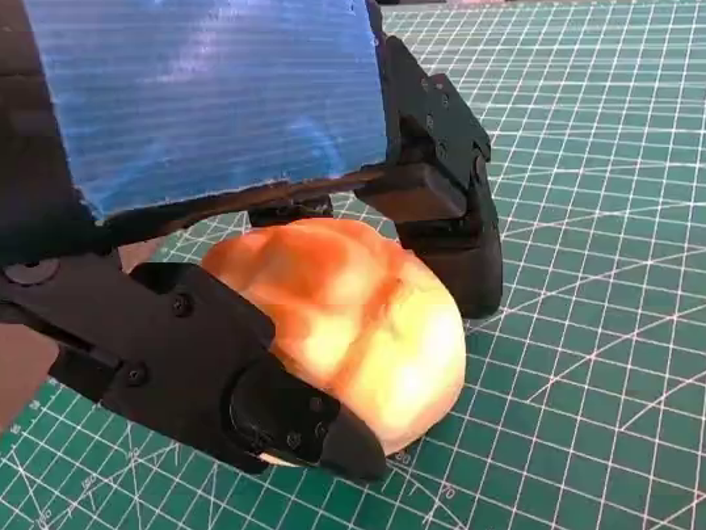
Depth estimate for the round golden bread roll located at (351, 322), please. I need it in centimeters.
11.6

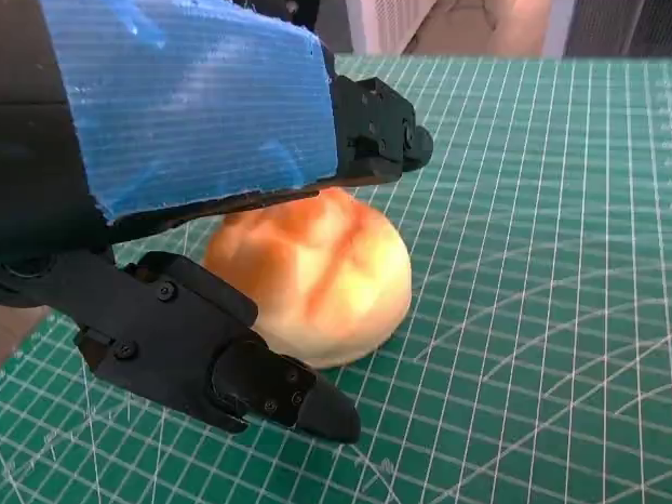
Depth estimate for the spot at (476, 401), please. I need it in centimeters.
14.1

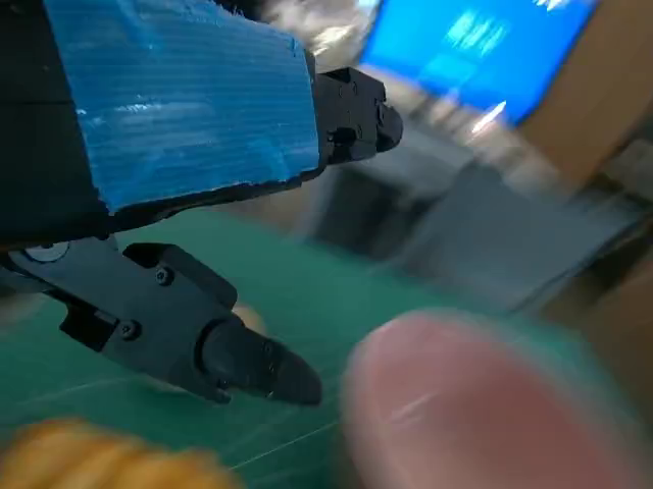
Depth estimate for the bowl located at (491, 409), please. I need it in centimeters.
31.4

